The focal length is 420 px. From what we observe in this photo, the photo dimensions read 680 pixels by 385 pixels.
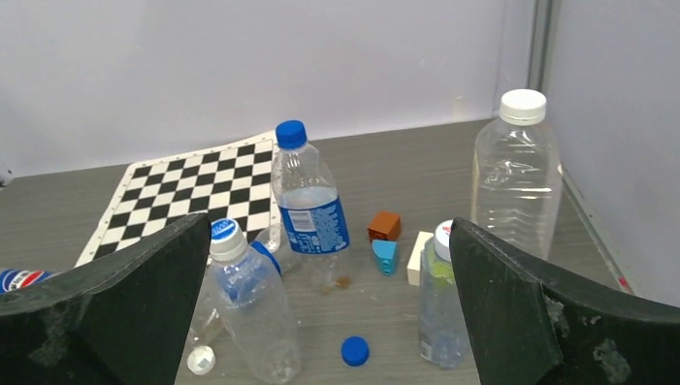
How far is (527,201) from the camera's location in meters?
0.411

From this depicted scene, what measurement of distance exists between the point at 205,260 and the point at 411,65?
2.249 ft

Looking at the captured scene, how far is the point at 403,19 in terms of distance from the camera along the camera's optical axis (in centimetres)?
70.7

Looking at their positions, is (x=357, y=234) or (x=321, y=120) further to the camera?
(x=321, y=120)

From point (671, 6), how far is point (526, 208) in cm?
23.3

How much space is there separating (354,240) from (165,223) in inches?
13.18

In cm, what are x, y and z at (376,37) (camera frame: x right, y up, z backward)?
(6.5, 27.3, -72.8)

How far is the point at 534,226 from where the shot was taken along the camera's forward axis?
1.408 feet

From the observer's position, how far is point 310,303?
1.752 feet

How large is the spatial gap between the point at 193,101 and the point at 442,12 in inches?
19.56

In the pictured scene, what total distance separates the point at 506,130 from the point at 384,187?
30.3cm

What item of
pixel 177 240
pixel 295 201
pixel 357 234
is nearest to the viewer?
pixel 177 240

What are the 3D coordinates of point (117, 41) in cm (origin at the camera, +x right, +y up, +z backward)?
(-40.8, 27.8, -75.0)

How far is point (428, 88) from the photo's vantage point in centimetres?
78.6

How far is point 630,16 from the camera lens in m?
0.456

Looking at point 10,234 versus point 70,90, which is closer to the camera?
point 10,234

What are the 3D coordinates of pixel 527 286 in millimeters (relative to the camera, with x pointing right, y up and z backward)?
(39, -20, -89)

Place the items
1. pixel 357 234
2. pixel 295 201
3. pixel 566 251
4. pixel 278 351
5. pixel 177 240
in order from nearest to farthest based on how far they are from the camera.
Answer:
1. pixel 177 240
2. pixel 278 351
3. pixel 295 201
4. pixel 566 251
5. pixel 357 234

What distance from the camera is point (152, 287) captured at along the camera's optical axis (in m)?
0.107

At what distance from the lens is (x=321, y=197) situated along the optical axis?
45.1 cm

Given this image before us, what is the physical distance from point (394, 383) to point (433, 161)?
1.258 ft

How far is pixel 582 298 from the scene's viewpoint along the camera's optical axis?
0.077 m

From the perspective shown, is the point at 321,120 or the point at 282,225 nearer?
the point at 282,225
